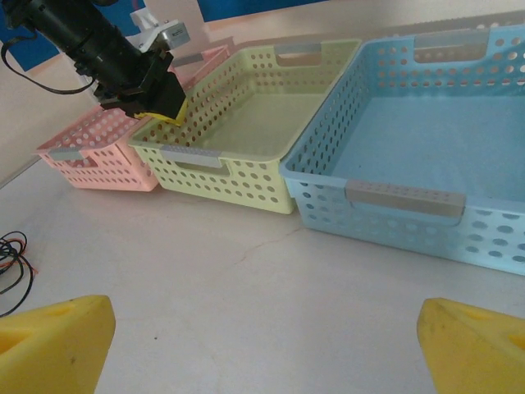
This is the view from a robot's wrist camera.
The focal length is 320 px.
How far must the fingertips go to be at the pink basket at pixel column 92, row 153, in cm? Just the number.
36.6
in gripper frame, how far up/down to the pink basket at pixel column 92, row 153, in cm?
down 5.5
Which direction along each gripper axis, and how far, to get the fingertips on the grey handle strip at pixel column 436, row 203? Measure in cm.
right 11.5, down 2.8, forward 12.2
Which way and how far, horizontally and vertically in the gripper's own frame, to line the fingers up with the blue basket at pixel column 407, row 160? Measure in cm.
right 16.3, down 5.5
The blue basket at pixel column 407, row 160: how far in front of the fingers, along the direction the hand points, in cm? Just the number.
27.9
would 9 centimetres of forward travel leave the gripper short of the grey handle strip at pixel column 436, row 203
Yes
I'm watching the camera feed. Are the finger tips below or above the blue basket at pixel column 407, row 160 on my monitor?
Below
